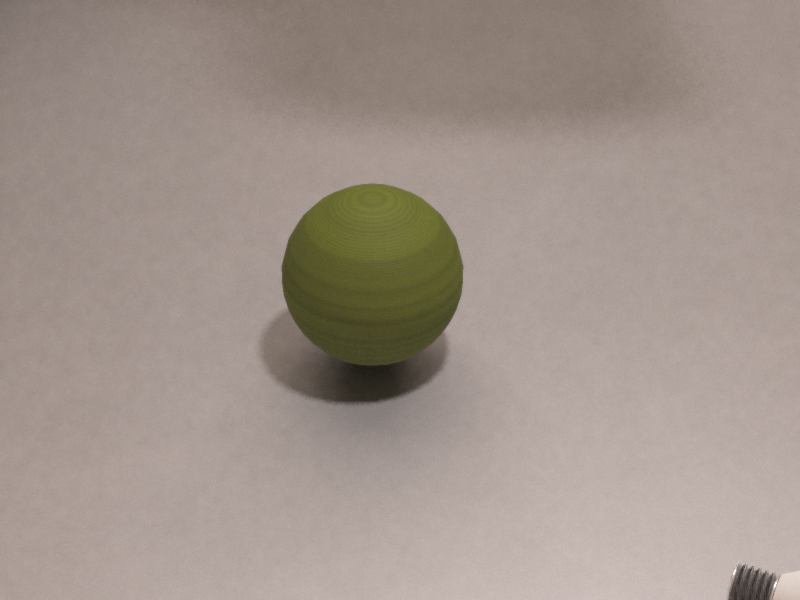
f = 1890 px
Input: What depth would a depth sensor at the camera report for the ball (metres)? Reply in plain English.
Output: 0.56 metres, roughly.
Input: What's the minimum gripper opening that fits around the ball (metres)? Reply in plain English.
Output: About 0.06 metres, judging by the image.
